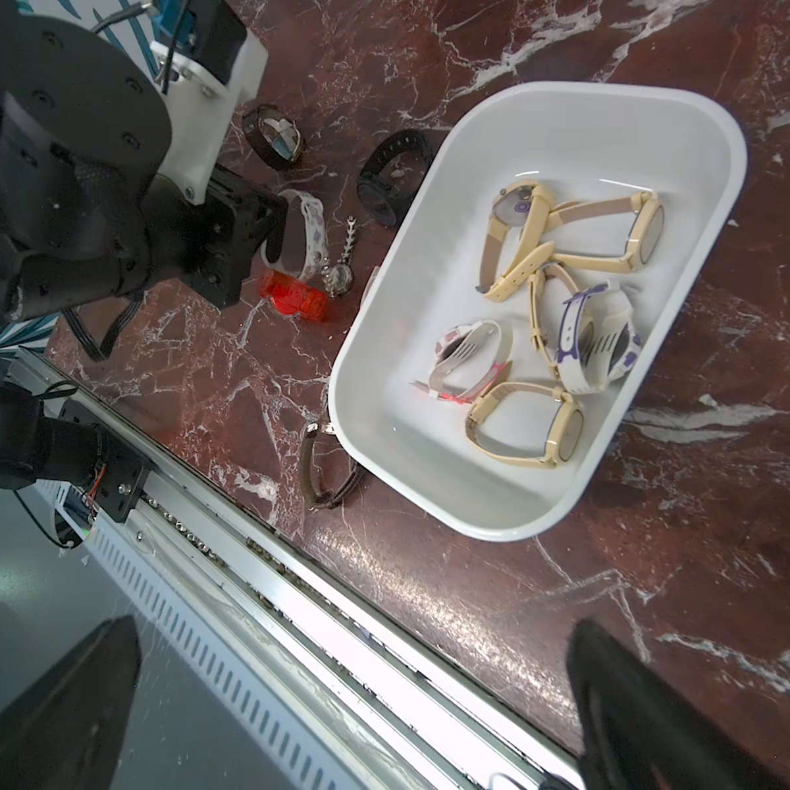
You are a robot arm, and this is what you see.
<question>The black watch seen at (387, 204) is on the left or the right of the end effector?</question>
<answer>Right.</answer>
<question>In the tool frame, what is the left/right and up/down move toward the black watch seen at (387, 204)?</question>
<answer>Right by 32 mm / up by 52 mm.</answer>
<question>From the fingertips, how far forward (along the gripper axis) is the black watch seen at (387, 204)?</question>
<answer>317 mm.</answer>
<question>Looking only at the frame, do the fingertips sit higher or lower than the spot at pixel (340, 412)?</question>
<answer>Lower.</answer>
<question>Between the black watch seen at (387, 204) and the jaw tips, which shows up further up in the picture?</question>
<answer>The black watch seen at (387, 204).</answer>
